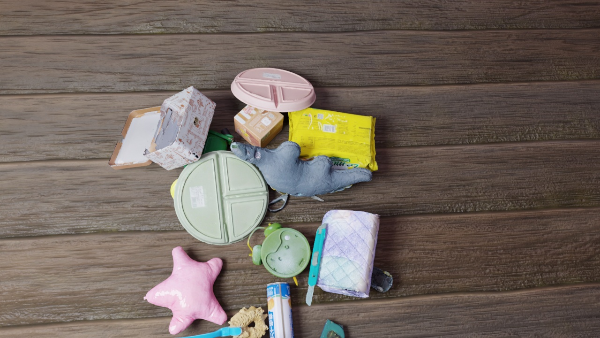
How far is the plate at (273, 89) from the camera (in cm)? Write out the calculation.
Edges: (231, 84), (315, 94)
True span across the view ≈ 22.9 cm
Span in the image = √((315 - 231)² + (94 - 84)²) = 85 px
Focal length ≈ 430 px
Distance from the camera = focal length × true span / span in the image = 430 × 22.9 / 85 = 115.8 cm
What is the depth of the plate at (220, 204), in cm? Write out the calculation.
Edges: (172, 196), (269, 196)
True span across the view ≈ 23.4 cm
Span in the image = 269 - 172 = 97 px
Distance from the camera = focal length × true span / span in the image = 430 × 23.4 / 97 = 103.7 cm
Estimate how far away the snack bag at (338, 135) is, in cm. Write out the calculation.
Edges: (288, 132), (374, 143)
True span across the view ≈ 22.7 cm
Span in the image = √((374 - 288)² + (143 - 132)²) = 87 px
Distance from the camera = focal length × true span / span in the image = 430 × 22.7 / 87 = 112.2 cm
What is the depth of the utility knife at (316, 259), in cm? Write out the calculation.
Edges: (322, 223), (307, 305)
True span across the view ≈ 19.1 cm
Span in the image = √((322 - 307)² + (305 - 223)²) = 83 px
Distance from the camera = focal length × true span / span in the image = 430 × 19.1 / 83 = 99.0 cm
